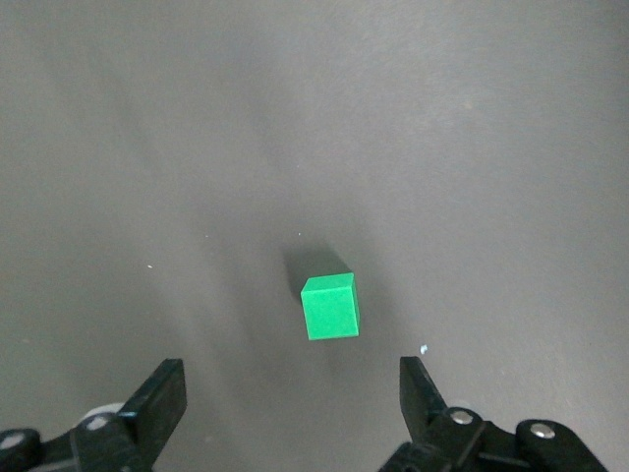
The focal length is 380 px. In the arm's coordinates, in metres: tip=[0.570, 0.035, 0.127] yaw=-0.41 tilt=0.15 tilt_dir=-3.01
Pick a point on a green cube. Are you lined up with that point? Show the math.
Green cube: at (328, 295)
Going straight down, the gripper lands at: (318, 312)
Error right in the image ≈ 0.007 m
Error up in the image ≈ 0.012 m
Image right, in the arm's axes = (cos(yaw), sin(yaw)) = (cos(-0.41), sin(-0.41)) = (0.917, -0.399)
Image up, in the arm's axes = (-sin(yaw), cos(yaw)) = (0.399, 0.917)
Move = error right × image right + error up × image up = 0.007 × (0.917, -0.399) + 0.012 × (0.399, 0.917) = (0.011, 0.008) m
Target = tip + move = (0.570, 0.035) + (0.011, 0.008) = (0.581, 0.043) m
Length of the move = √(0.011² + 0.008²) = 0.014 m
Lined up (within 0.02 m)? 0.014 < 0.02, so yes
